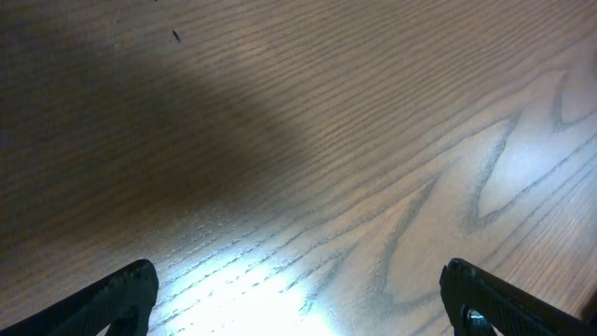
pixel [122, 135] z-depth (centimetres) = 13.5
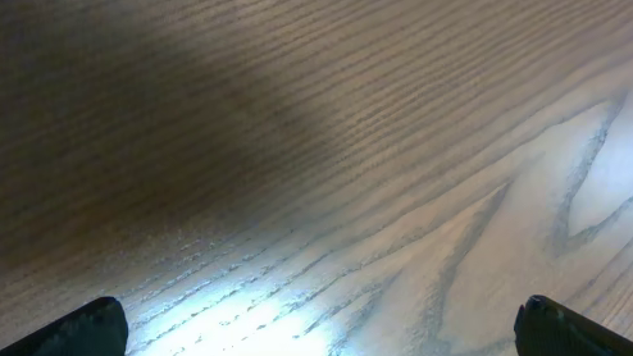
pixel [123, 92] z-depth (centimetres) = 14.1
